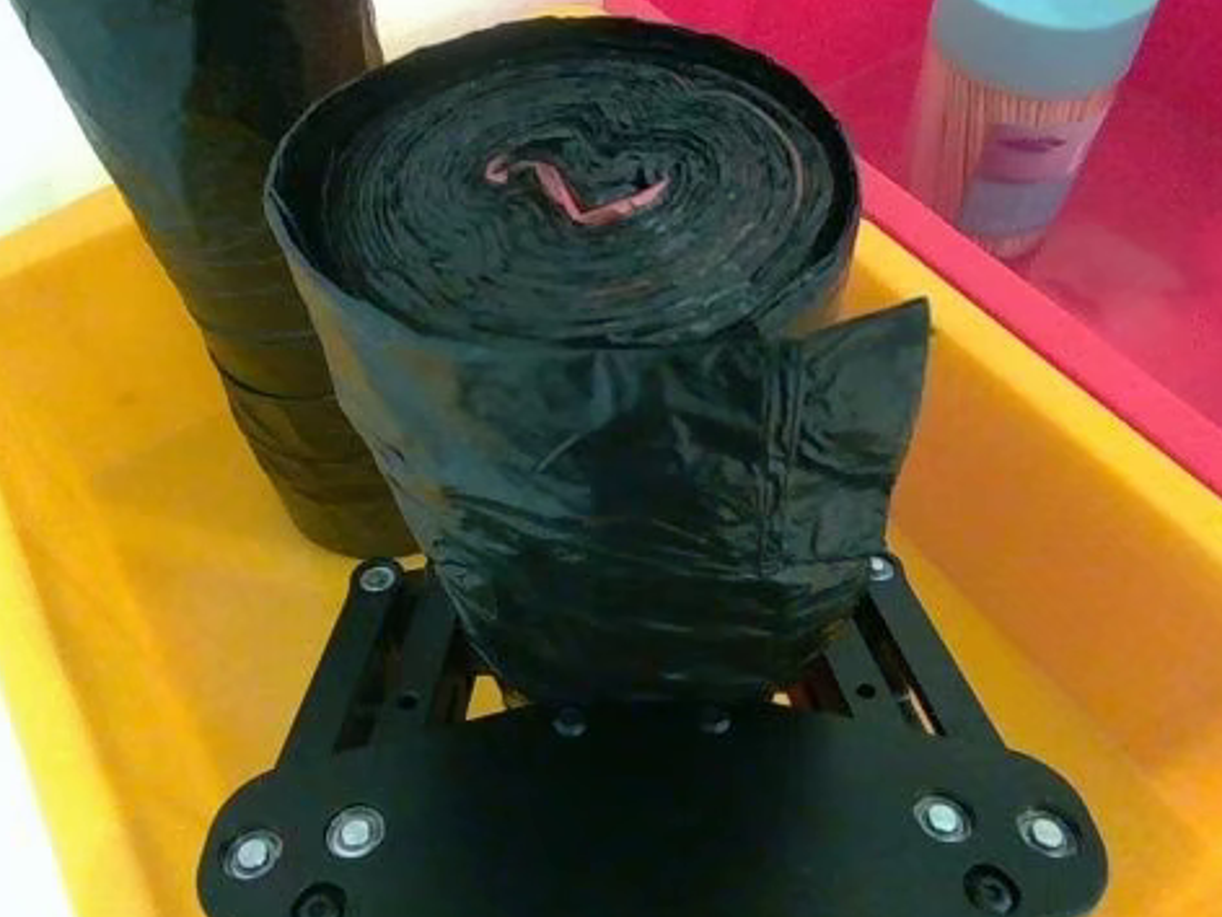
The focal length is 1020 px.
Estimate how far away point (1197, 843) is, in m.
0.190
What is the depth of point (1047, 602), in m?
0.199
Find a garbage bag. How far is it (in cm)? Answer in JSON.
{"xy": [570, 234], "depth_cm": 8.9}
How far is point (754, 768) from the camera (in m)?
0.101
